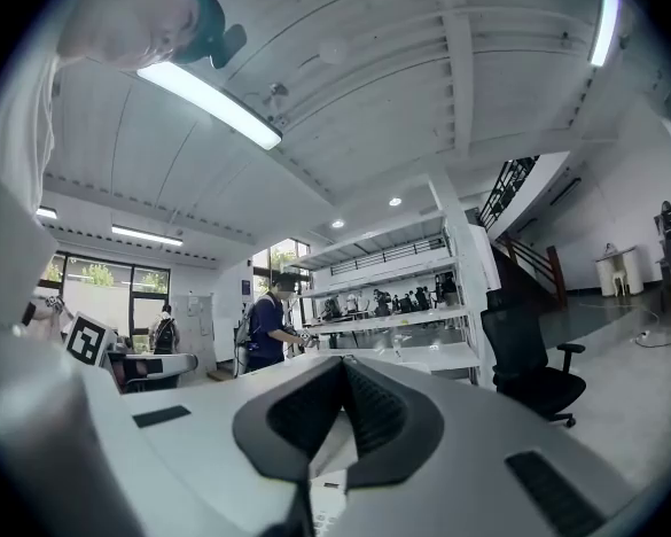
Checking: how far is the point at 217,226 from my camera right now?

Maybe 283.0 centimetres.

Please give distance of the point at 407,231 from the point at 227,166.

Just about 213.7 centimetres.

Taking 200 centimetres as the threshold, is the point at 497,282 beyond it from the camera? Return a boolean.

true

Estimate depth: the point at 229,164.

The point at 229,164 sits about 166.8 centimetres away.

